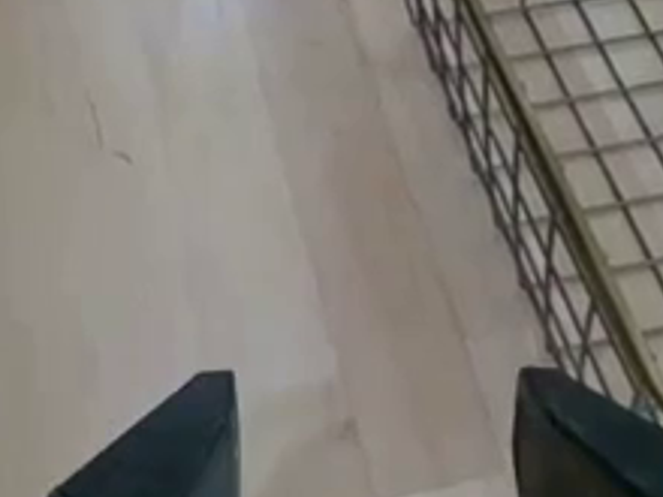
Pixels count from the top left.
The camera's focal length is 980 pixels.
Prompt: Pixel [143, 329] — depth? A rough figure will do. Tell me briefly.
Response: Looks like 37 centimeters.

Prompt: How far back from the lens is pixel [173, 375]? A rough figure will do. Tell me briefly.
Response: Estimated at 36 centimeters.

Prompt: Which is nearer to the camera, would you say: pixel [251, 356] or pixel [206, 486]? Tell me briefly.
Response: Pixel [206, 486] is closer to the camera.

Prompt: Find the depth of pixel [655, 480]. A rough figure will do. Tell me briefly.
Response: 8 centimeters or so.

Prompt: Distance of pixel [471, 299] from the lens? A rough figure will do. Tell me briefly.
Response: 38 centimeters, roughly.

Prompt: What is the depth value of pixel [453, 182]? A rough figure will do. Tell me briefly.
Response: 41 centimeters or so.

